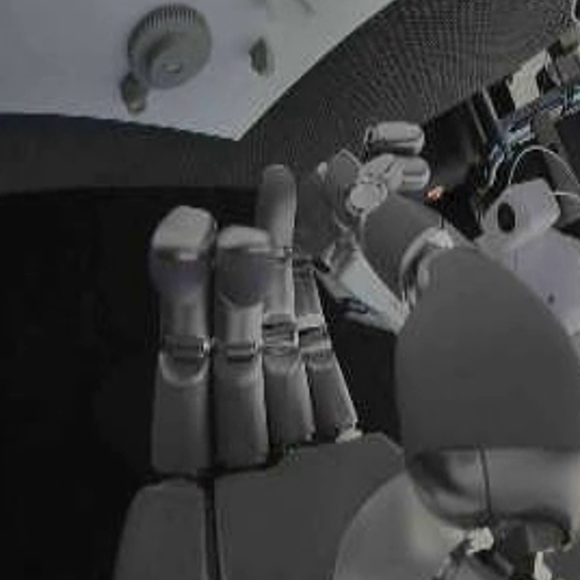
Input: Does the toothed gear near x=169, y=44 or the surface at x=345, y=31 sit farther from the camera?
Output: surface at x=345, y=31
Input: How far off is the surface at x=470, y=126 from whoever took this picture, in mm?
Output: 1060
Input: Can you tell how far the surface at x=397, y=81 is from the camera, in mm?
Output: 366
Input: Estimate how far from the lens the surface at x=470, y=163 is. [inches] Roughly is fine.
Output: 43
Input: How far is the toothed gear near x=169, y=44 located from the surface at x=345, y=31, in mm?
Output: 167
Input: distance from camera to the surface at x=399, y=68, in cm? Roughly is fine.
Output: 33
